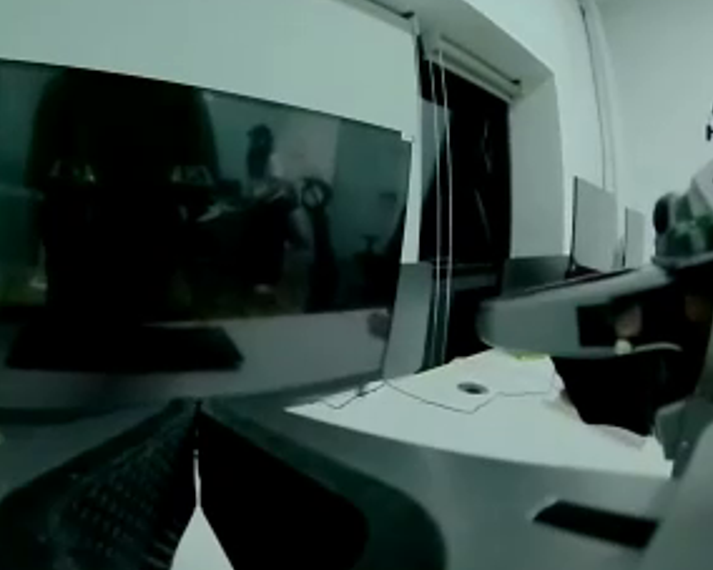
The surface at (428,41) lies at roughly 1233 mm from the camera.
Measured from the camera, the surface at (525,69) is 1549 mm away.
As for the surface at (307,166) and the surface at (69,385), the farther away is the surface at (307,166).
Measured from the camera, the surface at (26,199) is 235 mm away.
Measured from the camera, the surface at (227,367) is 424 mm away.
